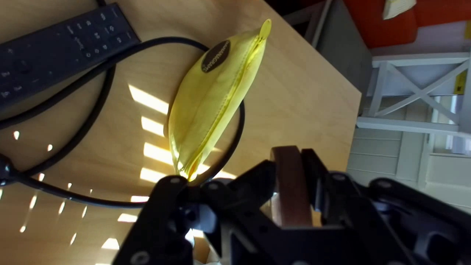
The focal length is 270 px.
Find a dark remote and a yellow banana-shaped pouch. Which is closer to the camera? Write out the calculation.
Dark remote: at (66, 51), depth ≈ 24.8 cm
Yellow banana-shaped pouch: at (213, 99), depth ≈ 31.7 cm
Compare the depths: 24.8 < 31.7
Answer: dark remote
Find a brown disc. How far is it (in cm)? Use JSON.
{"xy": [293, 191], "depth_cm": 14.6}
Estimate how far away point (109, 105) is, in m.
0.294
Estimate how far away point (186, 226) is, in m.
0.094
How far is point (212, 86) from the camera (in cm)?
32.6
